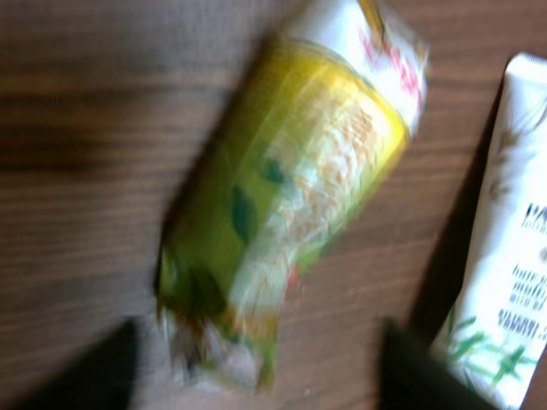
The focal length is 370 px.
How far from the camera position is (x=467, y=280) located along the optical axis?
17.9cm

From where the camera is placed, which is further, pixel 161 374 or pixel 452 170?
pixel 452 170

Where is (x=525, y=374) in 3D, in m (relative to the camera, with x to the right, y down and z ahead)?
(0.115, 0.077, 0.174)

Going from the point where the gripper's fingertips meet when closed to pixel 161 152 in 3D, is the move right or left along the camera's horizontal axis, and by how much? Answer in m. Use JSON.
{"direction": "left", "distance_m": 0.035}

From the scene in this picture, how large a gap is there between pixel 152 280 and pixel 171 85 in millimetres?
76

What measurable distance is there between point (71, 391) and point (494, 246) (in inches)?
6.98

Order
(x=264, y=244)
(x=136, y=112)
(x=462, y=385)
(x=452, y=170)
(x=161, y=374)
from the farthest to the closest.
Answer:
(x=452, y=170) > (x=161, y=374) > (x=136, y=112) > (x=264, y=244) > (x=462, y=385)

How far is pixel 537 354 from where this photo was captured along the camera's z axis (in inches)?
6.84

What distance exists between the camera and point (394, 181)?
6.88 inches

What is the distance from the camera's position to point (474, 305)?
178 mm

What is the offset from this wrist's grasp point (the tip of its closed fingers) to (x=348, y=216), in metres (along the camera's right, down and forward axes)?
(0.029, -0.030, 0.023)

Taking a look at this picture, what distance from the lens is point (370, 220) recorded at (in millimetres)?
177

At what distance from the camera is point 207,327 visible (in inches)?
4.72

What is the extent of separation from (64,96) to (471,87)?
0.170 m

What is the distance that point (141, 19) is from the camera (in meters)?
0.120

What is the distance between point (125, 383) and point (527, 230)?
174 mm

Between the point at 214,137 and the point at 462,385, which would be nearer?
the point at 462,385

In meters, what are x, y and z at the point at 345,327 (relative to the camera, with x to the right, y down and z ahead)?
(0.037, 0.063, 0.191)

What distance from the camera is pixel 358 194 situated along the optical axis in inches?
4.53

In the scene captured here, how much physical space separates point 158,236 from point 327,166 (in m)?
0.073

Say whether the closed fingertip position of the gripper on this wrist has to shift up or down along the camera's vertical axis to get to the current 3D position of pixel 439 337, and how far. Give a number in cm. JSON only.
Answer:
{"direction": "down", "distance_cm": 3.3}

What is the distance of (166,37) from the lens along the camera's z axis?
0.124m

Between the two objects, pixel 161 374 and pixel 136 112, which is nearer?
pixel 136 112

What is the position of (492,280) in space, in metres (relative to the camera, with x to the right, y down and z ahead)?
(0.101, 0.035, 0.175)

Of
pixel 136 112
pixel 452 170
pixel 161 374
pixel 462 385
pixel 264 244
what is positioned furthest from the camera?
pixel 452 170

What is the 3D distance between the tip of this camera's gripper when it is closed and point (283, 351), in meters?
0.095

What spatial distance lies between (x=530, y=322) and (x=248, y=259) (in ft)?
0.470
